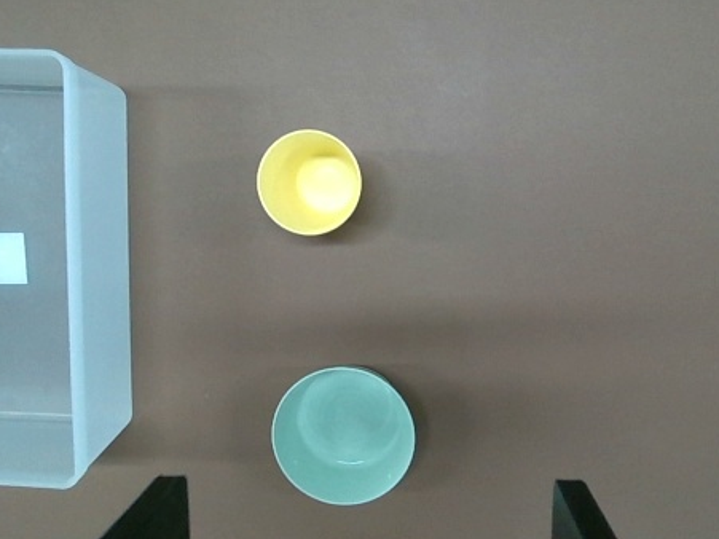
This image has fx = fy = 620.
In the direction the fingers point, how far is the bowl at column 345, row 437 ahead of the jaws? Tell me briefly. About 0.387 m.
Horizontally speaking, is the bowl at column 345, row 437 right of the tool tip? Return a boolean. False
